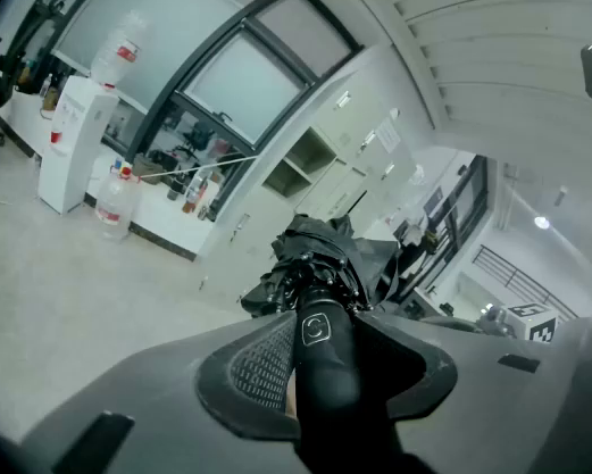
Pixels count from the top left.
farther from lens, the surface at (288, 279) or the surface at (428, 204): The surface at (428, 204)
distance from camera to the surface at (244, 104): 122.9 cm
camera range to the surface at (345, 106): 79.9 cm
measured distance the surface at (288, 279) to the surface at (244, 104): 166.1 cm
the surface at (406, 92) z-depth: 119.8 cm
